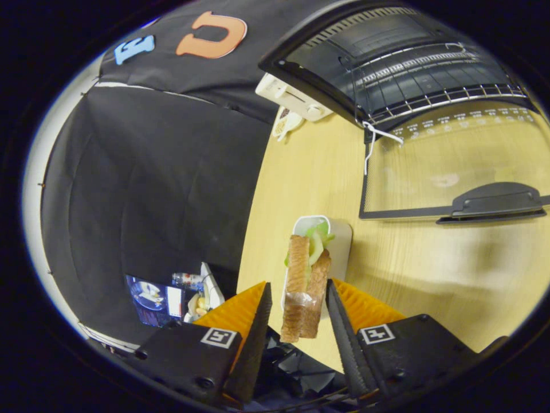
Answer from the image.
- Does pixel <344, 212> or pixel <436, 191> sit farther from the camera?
- Farther: pixel <344, 212>
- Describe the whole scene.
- A gripper with two black and orange fingers reaches toward a sandwich at a white container on a light wooden table. To the right is a toaster oven with its glass door open and a wire rack inside. Dark fabric hangs to the left, with a few items lying near the bottom of it.
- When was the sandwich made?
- The photo doesn't show when the sandwich was made, so I can't tell.
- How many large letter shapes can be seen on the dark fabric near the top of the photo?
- There are two large letter shapes on the dark fabric, one orange and one blue.
